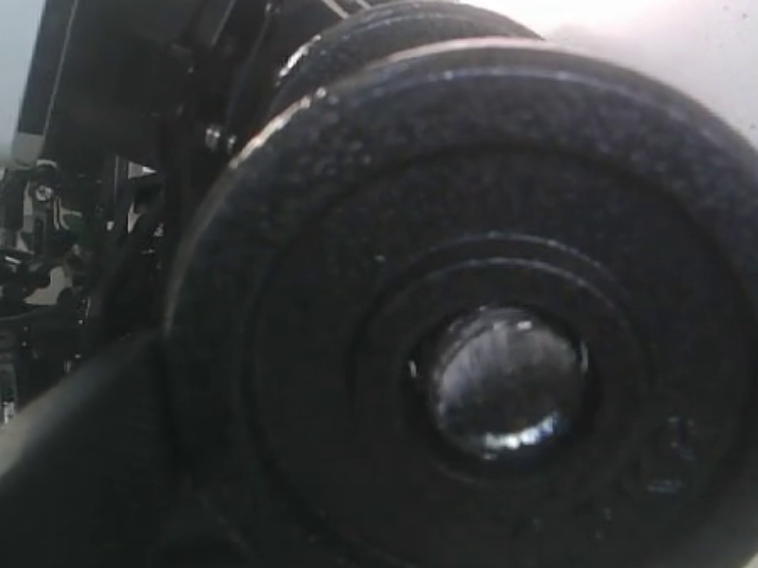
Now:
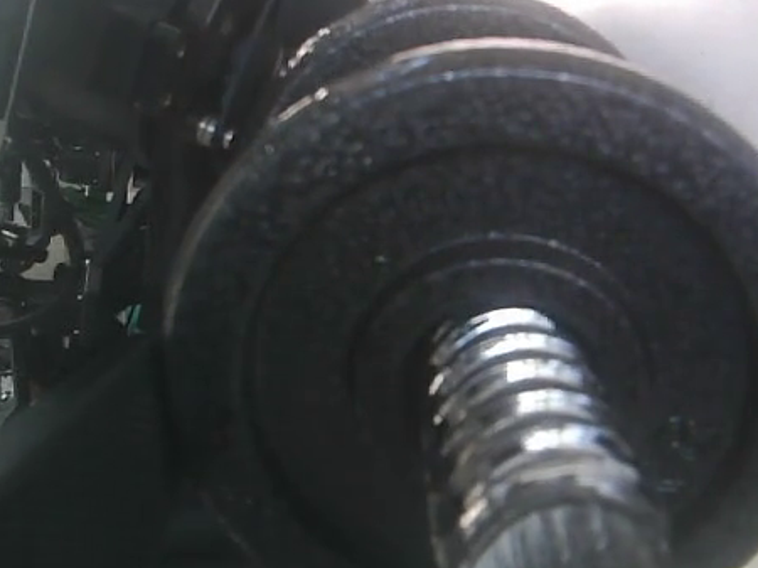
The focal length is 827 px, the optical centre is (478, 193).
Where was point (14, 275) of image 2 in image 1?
[16, 300]
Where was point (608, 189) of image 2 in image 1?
moved
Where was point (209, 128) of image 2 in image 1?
[215, 134]
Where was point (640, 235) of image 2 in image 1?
moved
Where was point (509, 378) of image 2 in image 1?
moved
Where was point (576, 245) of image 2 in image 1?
moved
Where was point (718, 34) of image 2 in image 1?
[654, 46]
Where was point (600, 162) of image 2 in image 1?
moved
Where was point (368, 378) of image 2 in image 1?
moved
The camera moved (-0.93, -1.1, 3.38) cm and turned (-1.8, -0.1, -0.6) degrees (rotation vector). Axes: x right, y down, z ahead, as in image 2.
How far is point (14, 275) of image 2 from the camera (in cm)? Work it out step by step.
Same point in image 1: (16, 300)
Lens distortion: small
With the camera's turn undone = (16, 300) rotated by (1.8, 0.1, 0.6) degrees = (19, 269)
Parallax in y = 269 - 275 = -6 px, too small to triangulate
Depth by eye: about 158.7 cm
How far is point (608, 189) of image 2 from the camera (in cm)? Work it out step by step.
Same point in image 1: it moved, so can't triangulate
Depth by eye: about 8.7 cm
